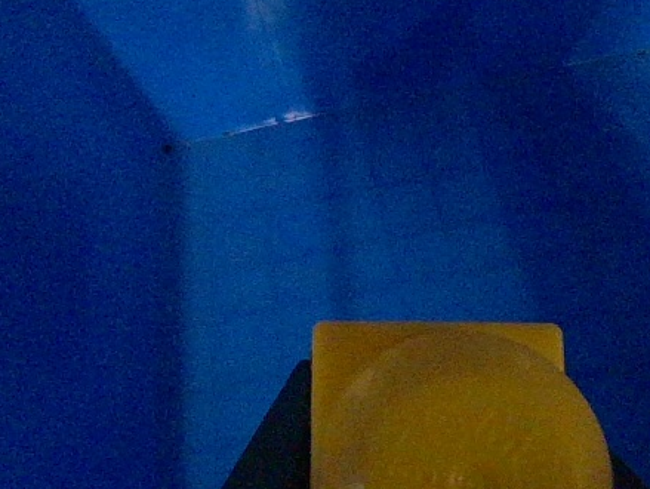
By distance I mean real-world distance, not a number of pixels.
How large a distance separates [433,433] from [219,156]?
1.012 ft

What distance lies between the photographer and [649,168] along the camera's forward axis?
30.5cm

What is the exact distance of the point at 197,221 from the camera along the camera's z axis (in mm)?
335

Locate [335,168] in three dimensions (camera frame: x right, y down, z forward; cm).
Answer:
(0.6, -4.3, 33.6)

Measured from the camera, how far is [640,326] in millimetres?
267

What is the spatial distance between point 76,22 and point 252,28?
8.2 cm

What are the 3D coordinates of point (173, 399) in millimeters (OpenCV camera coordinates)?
(-71, 73, 285)

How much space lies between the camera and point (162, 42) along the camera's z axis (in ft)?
1.012

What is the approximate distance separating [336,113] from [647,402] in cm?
22.3

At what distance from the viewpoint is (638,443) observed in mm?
243

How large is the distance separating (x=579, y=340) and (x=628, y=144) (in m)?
0.118

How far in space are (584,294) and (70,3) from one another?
27.5 centimetres

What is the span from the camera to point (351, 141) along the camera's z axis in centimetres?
34.3

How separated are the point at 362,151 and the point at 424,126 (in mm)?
39

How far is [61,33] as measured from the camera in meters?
0.269

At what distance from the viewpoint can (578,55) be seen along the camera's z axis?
34.2 centimetres

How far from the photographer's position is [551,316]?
0.276m

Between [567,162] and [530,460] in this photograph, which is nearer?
[530,460]

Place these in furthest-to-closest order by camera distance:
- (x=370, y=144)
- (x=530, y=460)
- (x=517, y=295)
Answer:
(x=370, y=144) > (x=517, y=295) > (x=530, y=460)

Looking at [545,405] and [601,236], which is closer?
[545,405]

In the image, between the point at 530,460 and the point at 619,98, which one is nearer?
the point at 530,460

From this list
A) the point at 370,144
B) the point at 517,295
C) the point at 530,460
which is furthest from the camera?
the point at 370,144

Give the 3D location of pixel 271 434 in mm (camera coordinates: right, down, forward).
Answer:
(-7, 24, 76)
